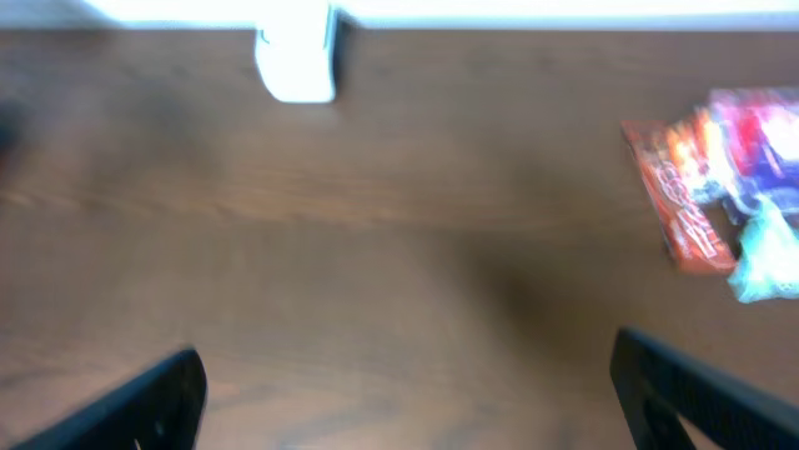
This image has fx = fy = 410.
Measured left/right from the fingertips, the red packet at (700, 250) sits 29 centimetres right.
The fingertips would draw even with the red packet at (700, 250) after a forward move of 26 centimetres.
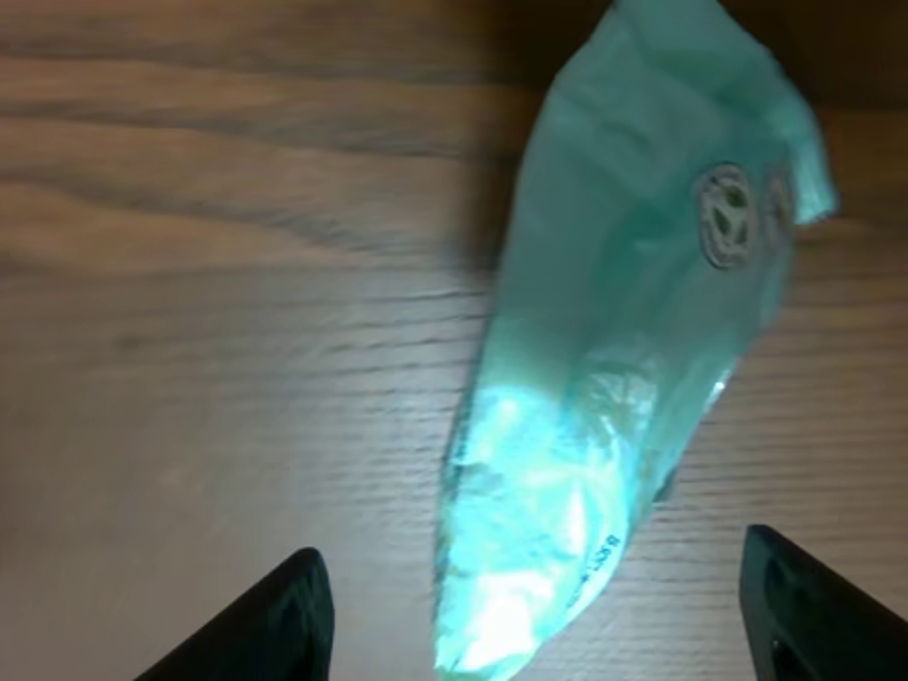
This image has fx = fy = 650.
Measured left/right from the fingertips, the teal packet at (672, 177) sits 2 centimetres right.
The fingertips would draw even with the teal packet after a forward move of 2 centimetres.
